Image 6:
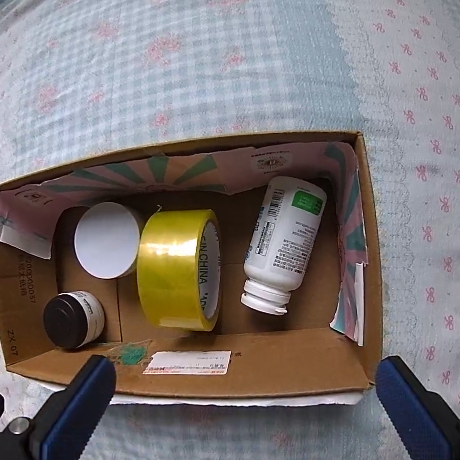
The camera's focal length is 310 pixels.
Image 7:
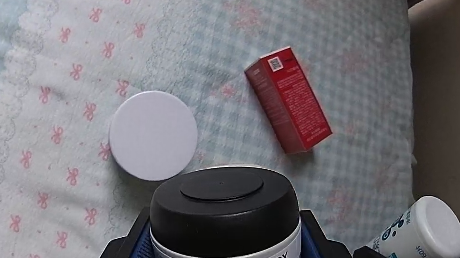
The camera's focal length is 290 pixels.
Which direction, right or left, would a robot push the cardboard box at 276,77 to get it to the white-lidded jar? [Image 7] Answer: Right.
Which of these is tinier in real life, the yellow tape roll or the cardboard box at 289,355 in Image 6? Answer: The yellow tape roll.
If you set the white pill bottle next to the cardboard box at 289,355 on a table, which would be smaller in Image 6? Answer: The white pill bottle.
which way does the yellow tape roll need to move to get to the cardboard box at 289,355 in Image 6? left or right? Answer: Right.
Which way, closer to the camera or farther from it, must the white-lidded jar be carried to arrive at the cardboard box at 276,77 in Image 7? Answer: Farther.
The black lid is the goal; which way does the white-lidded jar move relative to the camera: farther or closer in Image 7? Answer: Closer.
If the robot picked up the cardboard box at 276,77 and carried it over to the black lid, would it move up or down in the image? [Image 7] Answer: Down.
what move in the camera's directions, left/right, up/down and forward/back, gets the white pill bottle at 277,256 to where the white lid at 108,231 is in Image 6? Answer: 5.8 inches left / 1.0 inches up / 0.9 inches forward.
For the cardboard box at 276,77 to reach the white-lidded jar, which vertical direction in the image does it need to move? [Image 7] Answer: Down.
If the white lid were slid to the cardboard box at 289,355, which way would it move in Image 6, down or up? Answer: Down.
